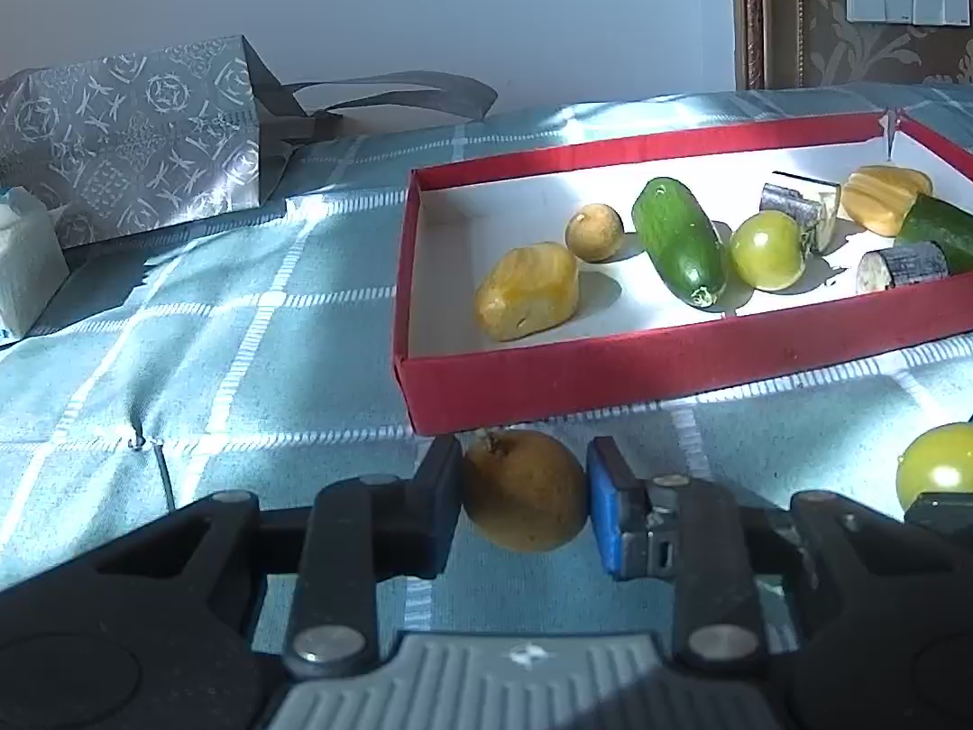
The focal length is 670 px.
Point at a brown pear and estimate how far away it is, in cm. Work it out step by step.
Pixel: (527, 491)
Endpoints: (525, 430), (525, 552)
Apparent size = 552 - 430 = 122 px
Physical size ~ 2.6 cm
Depth = focal length * physical size / apparent size = 670 * 2.6 / 122 = 14.3 cm
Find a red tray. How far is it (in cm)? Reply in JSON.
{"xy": [738, 365], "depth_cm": 23.0}
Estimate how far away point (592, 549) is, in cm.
18.4
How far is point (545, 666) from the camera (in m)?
0.056
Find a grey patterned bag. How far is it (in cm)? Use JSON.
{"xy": [116, 139], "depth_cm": 39.6}
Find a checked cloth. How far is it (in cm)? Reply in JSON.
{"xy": [98, 383], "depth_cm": 27.5}
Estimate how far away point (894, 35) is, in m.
0.622
